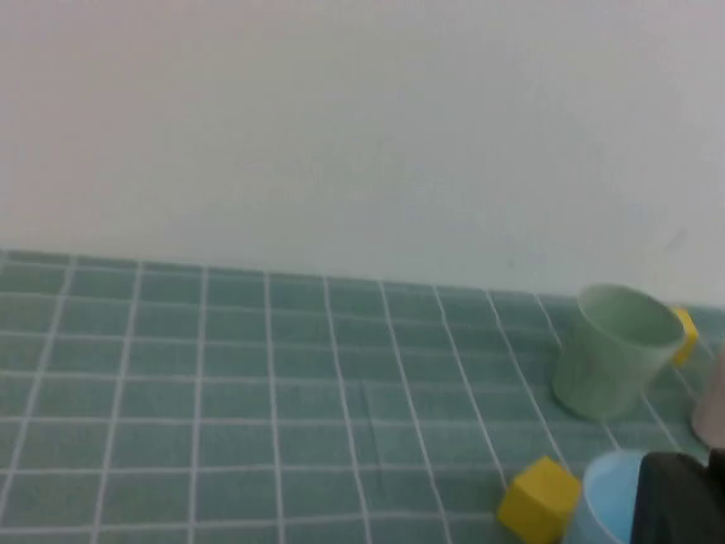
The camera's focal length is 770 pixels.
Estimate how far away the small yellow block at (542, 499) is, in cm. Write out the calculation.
True size ≈ 5.0 cm
Edges: (517, 535), (565, 469)
Size in the image = √((565 - 517)² + (535 - 469)²) = 82 px
Depth = focal length × true size / size in the image = 770 × 5.0 / 82 = 47.0 cm
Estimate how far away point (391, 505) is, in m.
0.469
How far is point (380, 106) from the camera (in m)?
0.581
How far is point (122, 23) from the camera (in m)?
0.516
